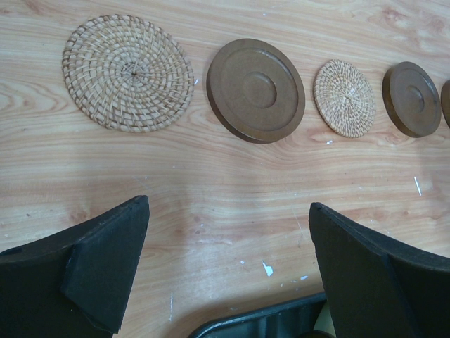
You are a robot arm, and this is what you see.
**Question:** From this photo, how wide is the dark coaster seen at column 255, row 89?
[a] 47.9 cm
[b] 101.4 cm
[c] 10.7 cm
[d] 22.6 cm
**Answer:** c

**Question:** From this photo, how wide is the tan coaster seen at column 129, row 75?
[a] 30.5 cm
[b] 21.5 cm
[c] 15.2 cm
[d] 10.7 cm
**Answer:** d

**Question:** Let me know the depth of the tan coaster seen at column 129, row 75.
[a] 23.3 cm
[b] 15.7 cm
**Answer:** a

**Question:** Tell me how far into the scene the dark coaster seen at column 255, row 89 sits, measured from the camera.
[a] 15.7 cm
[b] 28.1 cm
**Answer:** b

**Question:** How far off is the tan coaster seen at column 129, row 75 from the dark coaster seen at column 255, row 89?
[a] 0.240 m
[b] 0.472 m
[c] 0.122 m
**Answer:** c

